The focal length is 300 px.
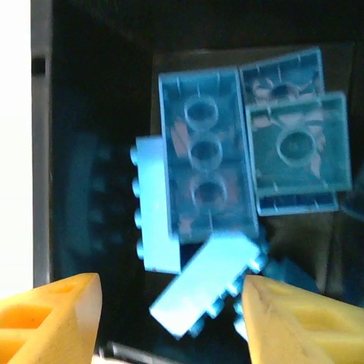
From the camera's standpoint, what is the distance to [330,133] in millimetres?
113

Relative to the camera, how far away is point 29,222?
0.706 ft

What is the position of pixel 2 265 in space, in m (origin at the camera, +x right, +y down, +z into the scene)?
(-0.144, 0.067, 0.231)

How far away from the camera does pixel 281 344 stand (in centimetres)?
6.6

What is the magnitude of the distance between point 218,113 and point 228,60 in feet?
0.138

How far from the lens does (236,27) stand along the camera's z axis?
128 mm

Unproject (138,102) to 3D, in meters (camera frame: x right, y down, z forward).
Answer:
(-0.022, -0.041, 0.152)

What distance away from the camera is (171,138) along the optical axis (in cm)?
13.0

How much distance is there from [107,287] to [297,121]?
0.112m

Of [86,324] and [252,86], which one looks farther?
[252,86]

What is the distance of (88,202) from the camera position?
123 mm

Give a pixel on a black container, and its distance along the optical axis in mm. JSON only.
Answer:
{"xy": [91, 91], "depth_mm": 118}

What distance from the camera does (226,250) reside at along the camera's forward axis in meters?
0.129

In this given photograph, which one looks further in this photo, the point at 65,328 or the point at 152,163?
the point at 152,163

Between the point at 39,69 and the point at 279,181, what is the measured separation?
0.319 ft

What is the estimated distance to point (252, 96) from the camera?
13.0 centimetres

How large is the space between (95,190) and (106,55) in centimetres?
5.8

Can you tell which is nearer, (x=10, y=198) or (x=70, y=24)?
(x=70, y=24)
